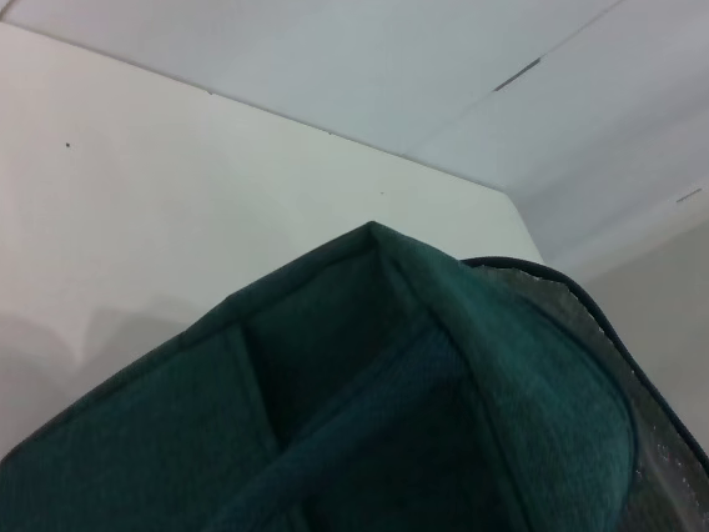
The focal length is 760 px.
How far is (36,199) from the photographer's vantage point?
0.337 m

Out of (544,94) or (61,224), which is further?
(544,94)

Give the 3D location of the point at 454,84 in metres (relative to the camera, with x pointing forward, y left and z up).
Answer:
(0.598, -0.079, 0.143)

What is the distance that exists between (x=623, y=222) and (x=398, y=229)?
72.1 cm

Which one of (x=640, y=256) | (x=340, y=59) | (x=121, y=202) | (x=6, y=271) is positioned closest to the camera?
(x=6, y=271)

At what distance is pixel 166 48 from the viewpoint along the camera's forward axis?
1.429 ft

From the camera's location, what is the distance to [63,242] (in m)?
0.337

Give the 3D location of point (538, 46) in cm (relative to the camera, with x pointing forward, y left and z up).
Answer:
(59.0, -14.3, 17.0)

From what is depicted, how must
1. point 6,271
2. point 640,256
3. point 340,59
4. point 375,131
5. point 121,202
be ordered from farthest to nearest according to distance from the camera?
1. point 640,256
2. point 375,131
3. point 340,59
4. point 121,202
5. point 6,271

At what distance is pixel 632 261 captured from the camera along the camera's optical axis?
1.539 metres

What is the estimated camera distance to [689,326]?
1494 millimetres

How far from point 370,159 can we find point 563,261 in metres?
0.783

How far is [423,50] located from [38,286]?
1.067 ft

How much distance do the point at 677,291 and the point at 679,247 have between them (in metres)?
0.086

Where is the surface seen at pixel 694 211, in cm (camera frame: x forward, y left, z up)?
(134.4, -59.8, 9.6)

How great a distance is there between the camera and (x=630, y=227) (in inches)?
50.00

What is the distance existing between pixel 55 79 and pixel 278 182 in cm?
16.2

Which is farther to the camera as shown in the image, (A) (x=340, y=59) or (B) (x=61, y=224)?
(A) (x=340, y=59)

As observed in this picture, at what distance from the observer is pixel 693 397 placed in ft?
4.908

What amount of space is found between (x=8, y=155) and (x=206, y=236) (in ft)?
0.371

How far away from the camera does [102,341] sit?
328 mm

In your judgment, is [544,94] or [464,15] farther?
[544,94]

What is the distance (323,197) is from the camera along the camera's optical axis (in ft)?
1.790
